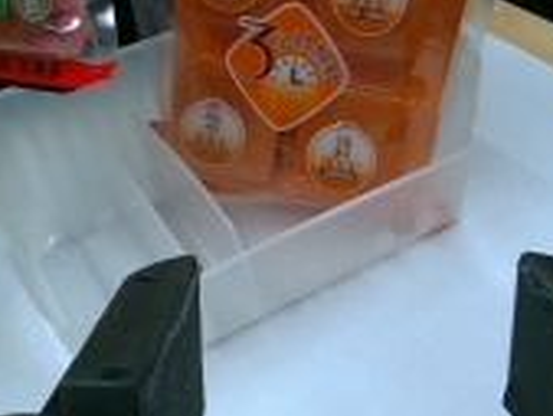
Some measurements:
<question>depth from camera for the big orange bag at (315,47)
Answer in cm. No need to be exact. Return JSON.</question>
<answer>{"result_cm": 35}</answer>
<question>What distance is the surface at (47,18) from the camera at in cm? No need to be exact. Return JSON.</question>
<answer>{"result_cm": 28}</answer>
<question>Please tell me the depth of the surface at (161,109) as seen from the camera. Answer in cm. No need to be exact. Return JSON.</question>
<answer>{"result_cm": 39}</answer>
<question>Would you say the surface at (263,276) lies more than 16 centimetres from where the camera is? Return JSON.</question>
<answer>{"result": true}</answer>
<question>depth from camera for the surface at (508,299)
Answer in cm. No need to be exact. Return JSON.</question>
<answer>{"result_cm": 33}</answer>
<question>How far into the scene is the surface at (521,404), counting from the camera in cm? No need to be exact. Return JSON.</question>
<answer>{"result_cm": 10}</answer>
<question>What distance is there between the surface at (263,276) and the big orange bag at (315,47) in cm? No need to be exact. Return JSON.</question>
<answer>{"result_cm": 11}</answer>
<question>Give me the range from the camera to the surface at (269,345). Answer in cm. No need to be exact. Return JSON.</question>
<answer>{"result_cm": 33}</answer>
